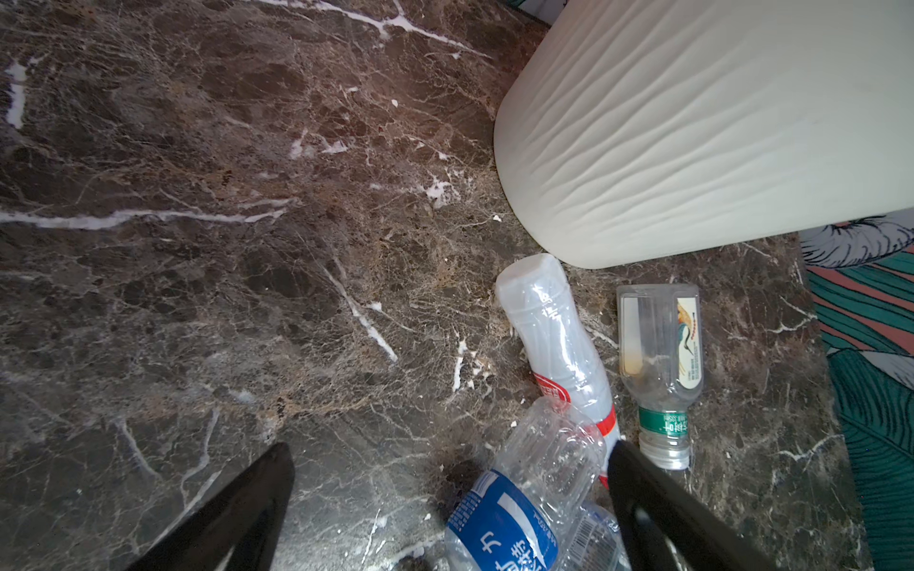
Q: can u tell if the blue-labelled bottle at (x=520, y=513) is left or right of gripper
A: right
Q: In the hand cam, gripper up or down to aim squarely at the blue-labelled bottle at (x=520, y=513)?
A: down
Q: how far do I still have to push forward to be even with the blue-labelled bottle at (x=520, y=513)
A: 54 mm
